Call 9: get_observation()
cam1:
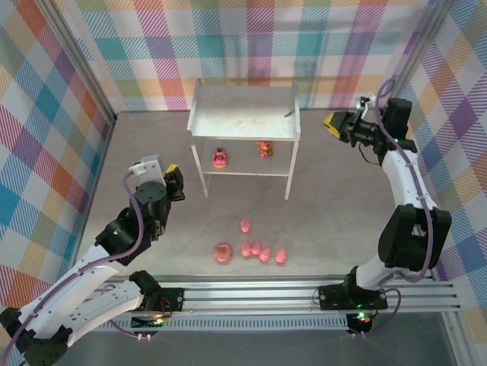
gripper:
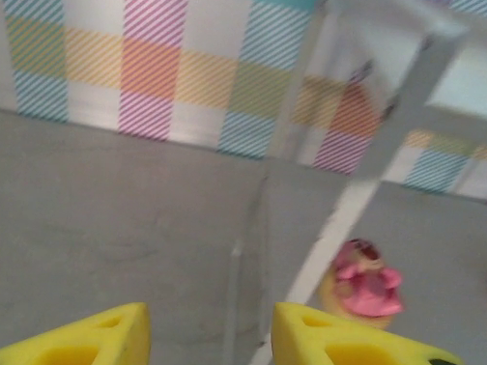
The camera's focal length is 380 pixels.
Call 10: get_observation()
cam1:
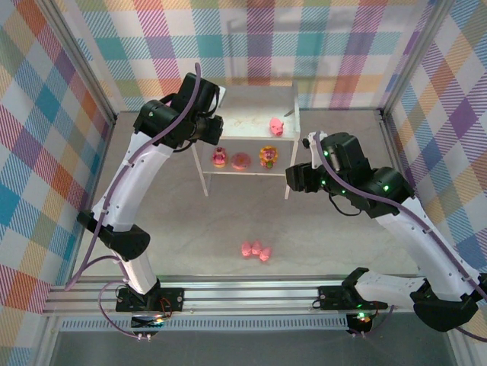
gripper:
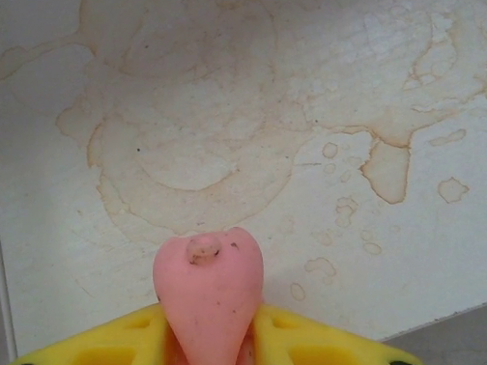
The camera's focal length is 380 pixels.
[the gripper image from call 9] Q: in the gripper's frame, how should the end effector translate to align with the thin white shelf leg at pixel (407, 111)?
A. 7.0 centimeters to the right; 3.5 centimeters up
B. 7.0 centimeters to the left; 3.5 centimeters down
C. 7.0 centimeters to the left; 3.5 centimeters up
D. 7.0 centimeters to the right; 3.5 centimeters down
A.
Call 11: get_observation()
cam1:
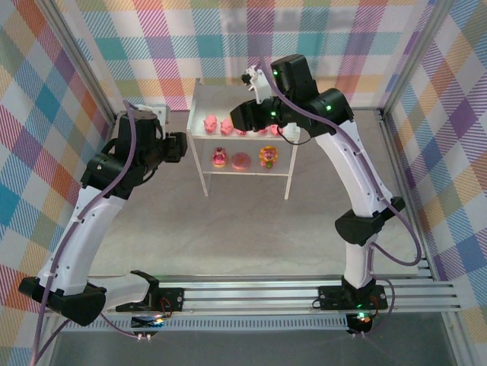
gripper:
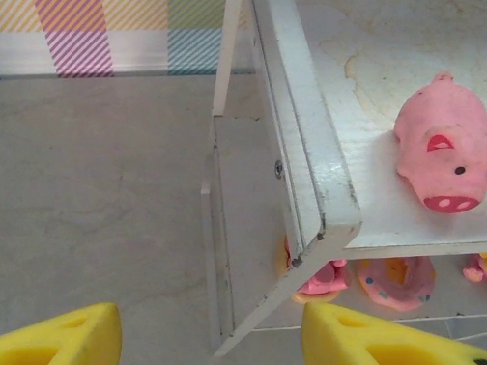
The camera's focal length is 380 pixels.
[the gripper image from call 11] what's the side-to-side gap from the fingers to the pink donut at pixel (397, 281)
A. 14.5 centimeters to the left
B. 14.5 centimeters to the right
B.
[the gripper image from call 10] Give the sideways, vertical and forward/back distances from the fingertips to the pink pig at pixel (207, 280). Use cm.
0.1 centimeters to the left; 1.6 centimeters up; 0.2 centimeters back
